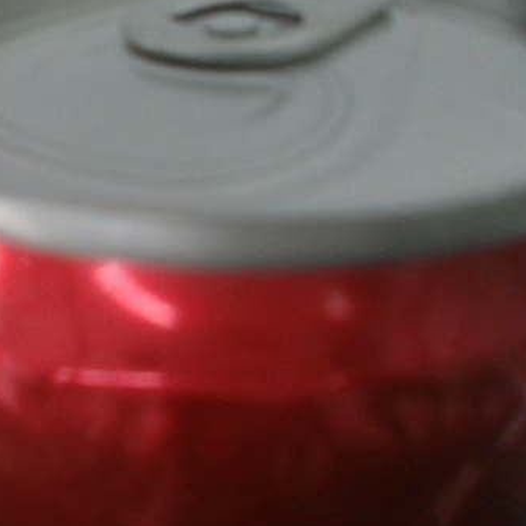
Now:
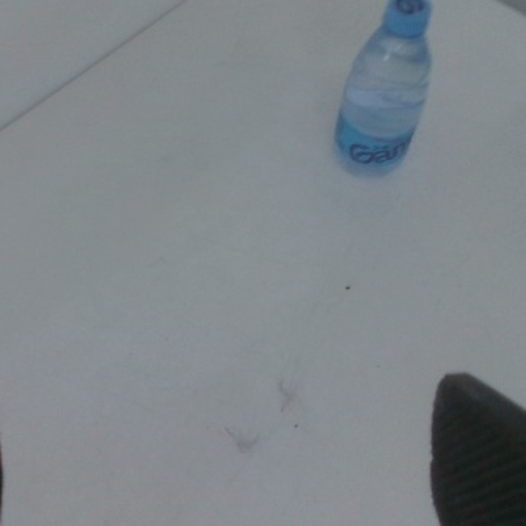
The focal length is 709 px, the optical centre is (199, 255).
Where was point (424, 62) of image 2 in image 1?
out of view
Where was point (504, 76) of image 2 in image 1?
out of view
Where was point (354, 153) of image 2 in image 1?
out of view
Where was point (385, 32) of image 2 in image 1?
out of view
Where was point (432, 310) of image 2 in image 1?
out of view
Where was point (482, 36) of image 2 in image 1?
out of view
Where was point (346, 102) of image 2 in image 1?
out of view
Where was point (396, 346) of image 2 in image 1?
out of view
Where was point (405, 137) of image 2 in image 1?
out of view
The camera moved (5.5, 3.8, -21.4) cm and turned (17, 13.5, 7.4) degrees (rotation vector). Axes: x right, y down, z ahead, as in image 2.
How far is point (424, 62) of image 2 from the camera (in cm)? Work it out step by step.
In image 1: out of view, so can't triangulate
Estimated depth: about 52.7 cm
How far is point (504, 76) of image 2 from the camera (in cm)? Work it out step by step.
In image 1: out of view, so can't triangulate
Estimated depth: about 68.3 cm
